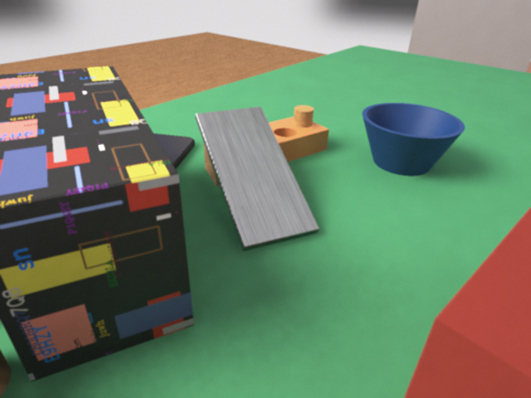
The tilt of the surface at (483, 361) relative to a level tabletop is 90°.
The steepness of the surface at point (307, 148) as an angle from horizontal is 90°.
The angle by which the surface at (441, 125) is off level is 68°.
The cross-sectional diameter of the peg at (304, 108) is 21 mm.
